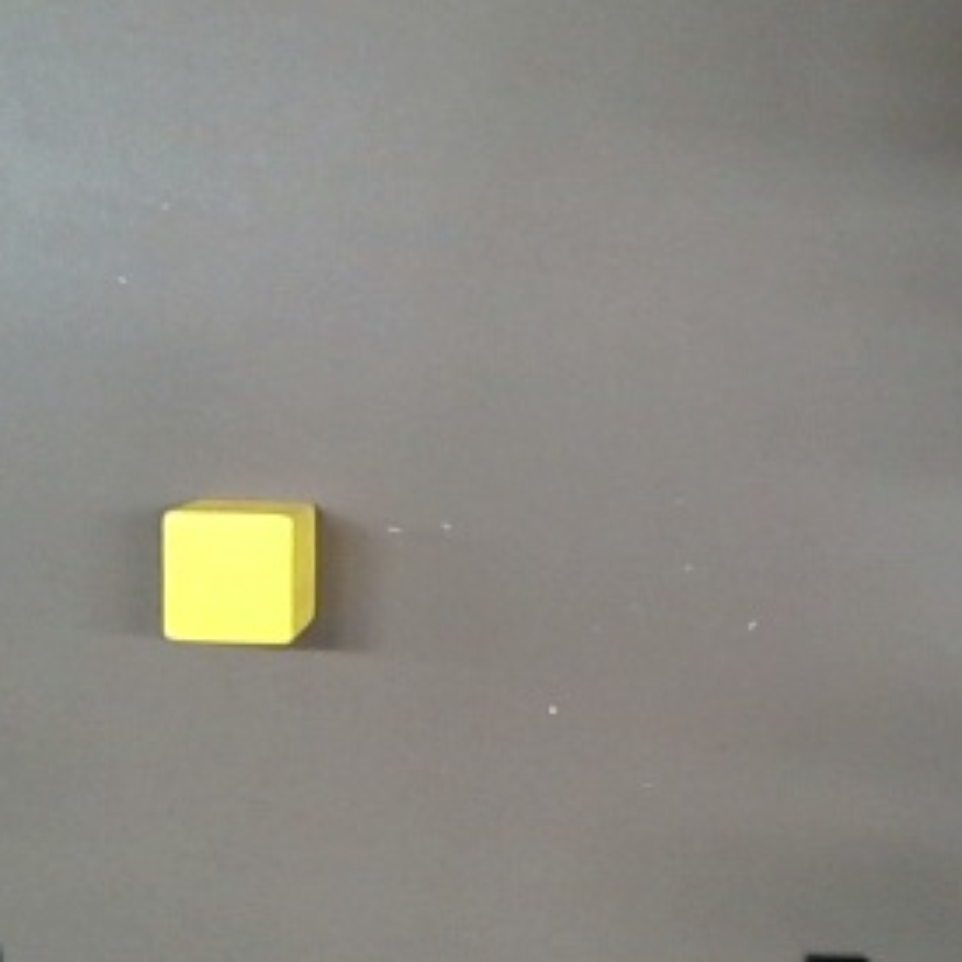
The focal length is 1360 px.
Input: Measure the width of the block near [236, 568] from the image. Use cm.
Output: 5.9
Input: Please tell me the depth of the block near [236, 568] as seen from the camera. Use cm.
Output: 50.1
